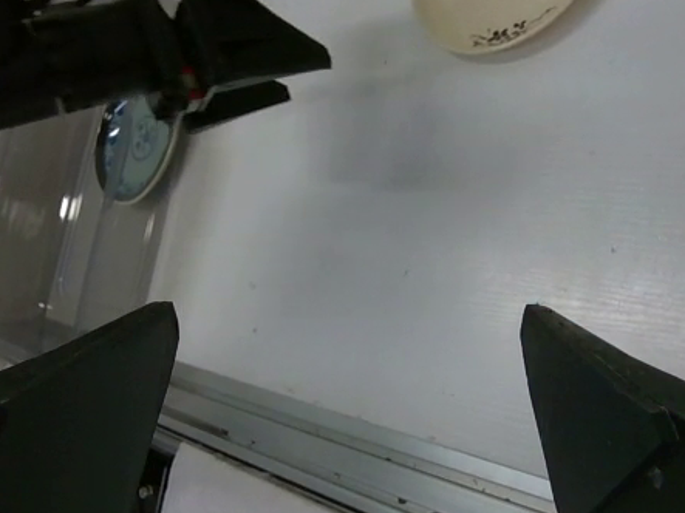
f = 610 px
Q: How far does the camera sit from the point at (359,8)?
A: It's 52.4 cm away.
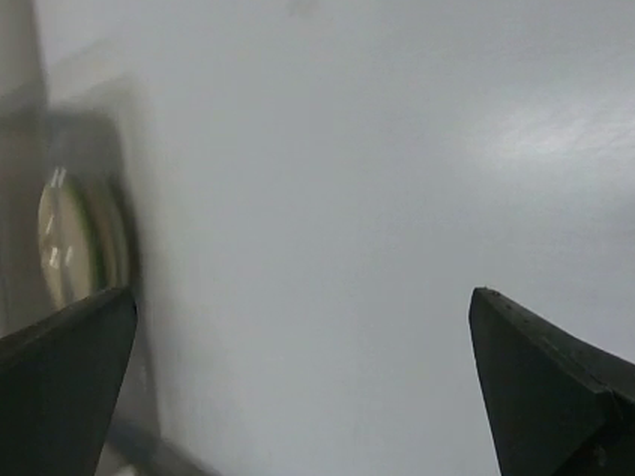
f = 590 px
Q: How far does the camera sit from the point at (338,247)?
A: It's 37.7 cm away.
